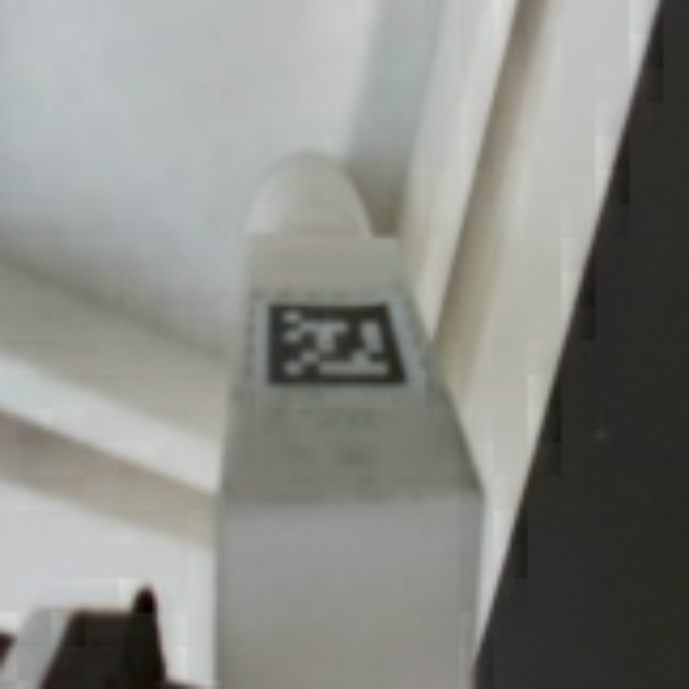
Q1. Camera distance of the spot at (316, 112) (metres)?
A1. 0.159

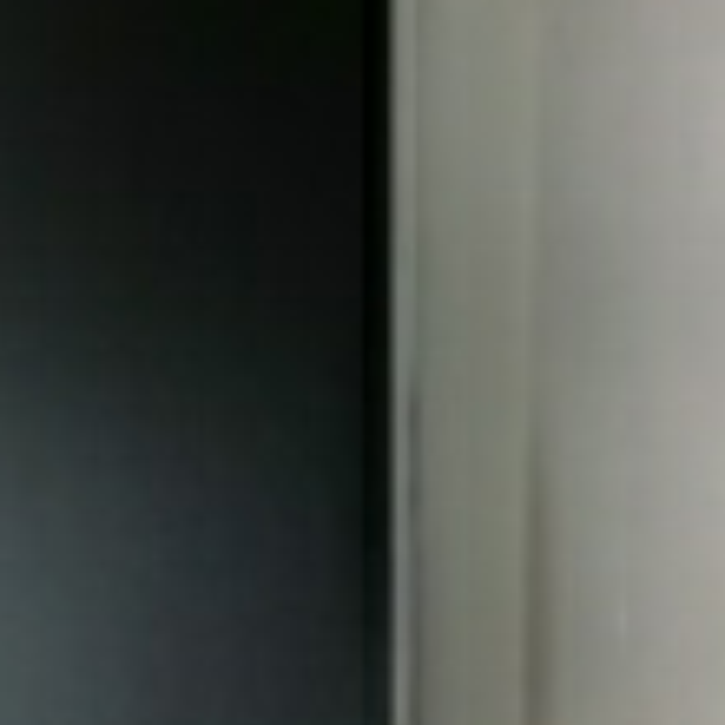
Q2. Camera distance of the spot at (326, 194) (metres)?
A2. 0.094

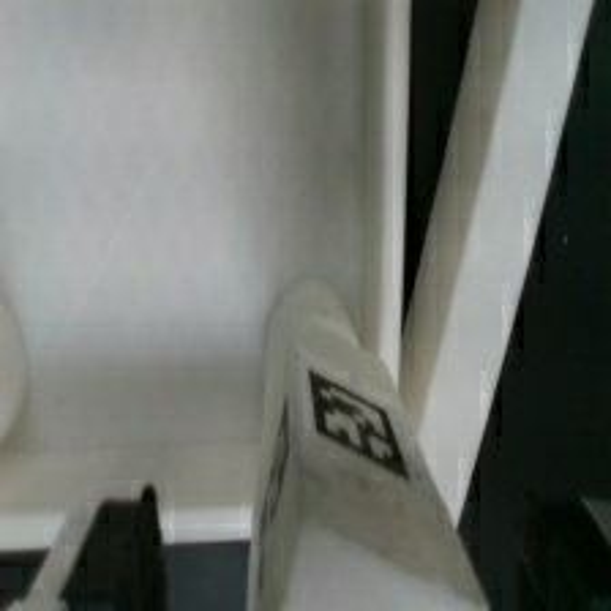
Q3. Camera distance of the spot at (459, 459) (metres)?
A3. 0.140

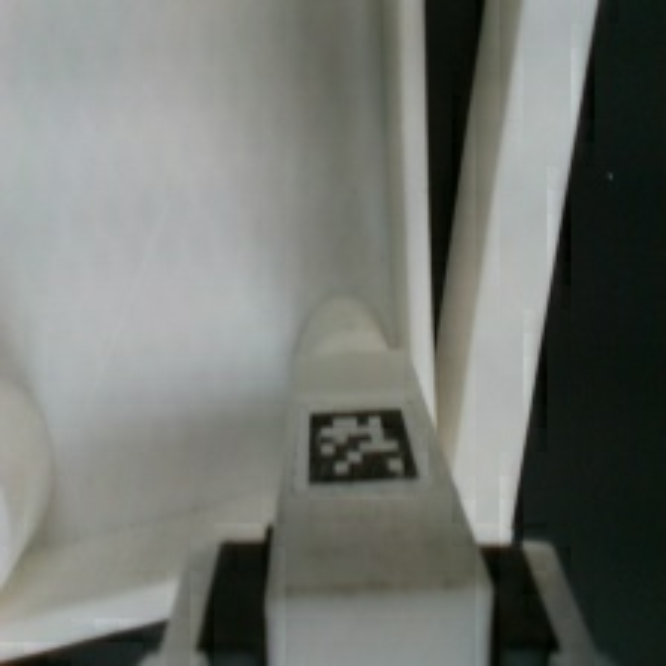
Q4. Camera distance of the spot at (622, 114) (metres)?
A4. 0.158

